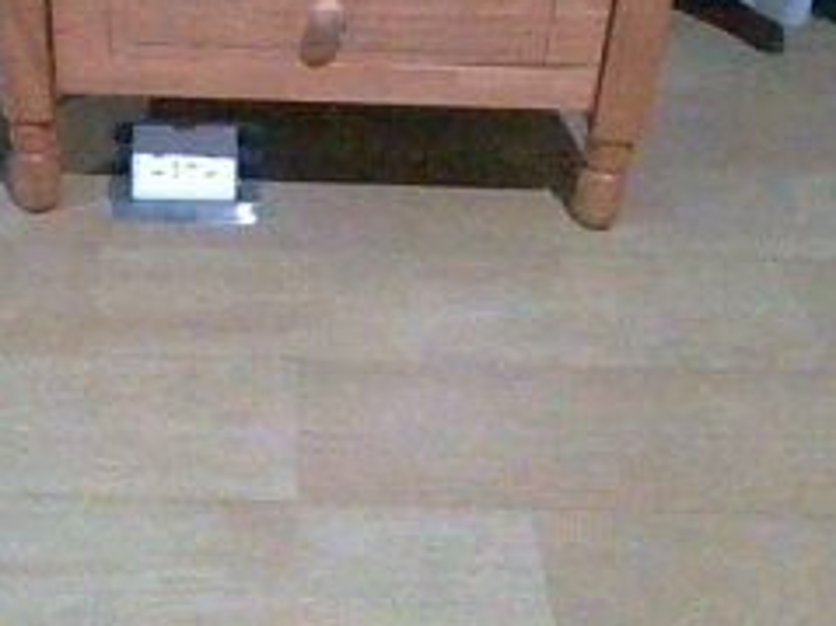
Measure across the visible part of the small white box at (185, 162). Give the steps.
Physical size ≈ 7.8 cm
Opposite edges: (131, 162), (236, 162)
Size in the image = 236 - 131 = 105 px
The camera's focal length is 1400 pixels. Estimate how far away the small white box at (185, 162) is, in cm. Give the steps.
Distance = focal length × physical size / size in the image = 1400 × 7.8 / 105 = 104.0 cm
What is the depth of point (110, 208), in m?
1.038
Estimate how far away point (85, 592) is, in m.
0.735
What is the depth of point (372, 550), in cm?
76.4
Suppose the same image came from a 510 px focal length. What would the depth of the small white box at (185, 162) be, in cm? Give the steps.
Distance = focal length × physical size / size in the image = 510 × 7.8 / 105 = 37.9 cm
